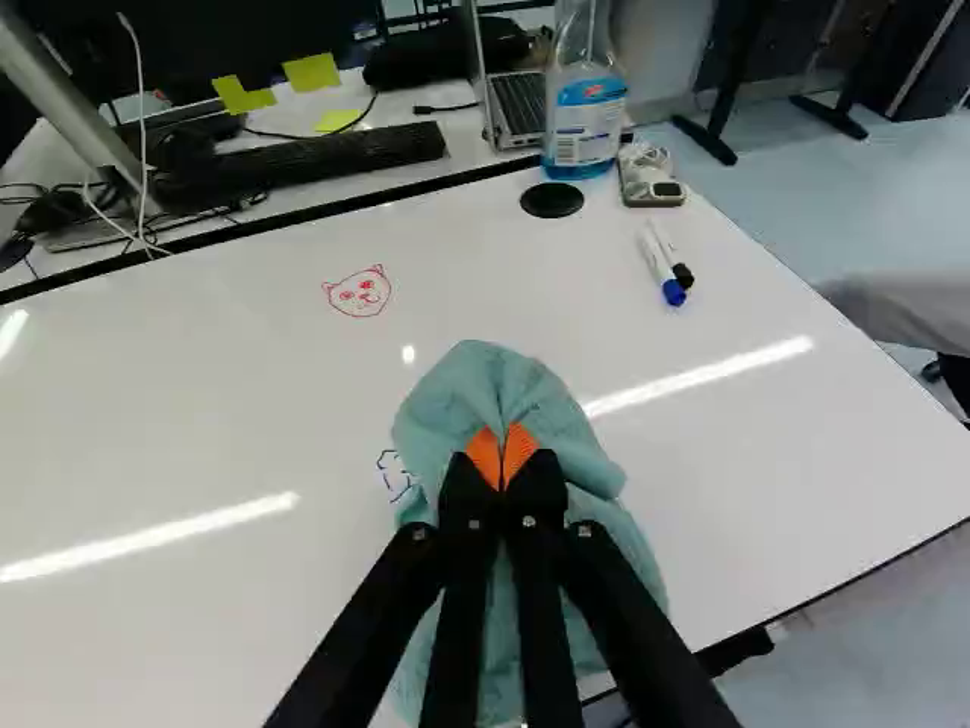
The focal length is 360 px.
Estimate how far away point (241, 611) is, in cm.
25.0
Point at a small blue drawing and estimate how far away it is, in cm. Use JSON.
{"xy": [393, 473], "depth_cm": 30.3}
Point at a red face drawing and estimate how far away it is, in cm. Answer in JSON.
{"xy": [358, 290], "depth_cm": 43.6}
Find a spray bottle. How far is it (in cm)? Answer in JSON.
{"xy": [585, 91], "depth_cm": 44.8}
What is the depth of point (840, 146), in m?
2.101
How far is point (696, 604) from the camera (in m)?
0.238
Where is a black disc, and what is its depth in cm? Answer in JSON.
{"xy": [552, 200], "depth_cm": 50.9}
